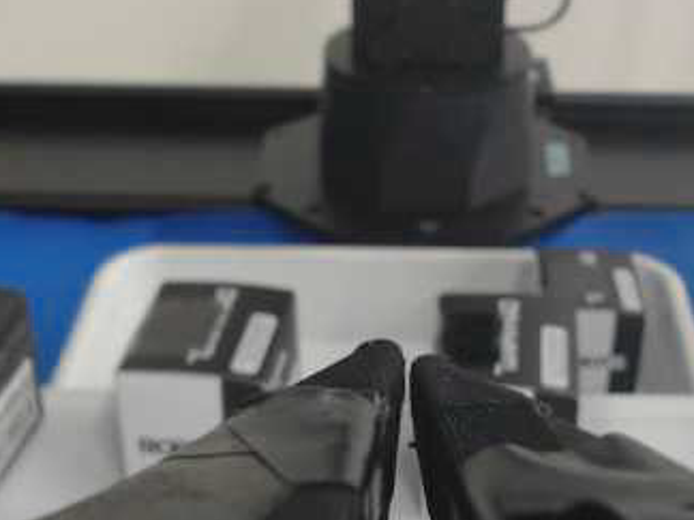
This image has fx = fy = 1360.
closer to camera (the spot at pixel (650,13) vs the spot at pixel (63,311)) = spot at pixel (63,311)
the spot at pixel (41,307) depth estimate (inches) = 28.6
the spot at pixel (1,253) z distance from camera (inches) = 30.8
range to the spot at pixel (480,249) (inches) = 27.8
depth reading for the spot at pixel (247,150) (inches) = 35.9
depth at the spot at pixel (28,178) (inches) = 34.4
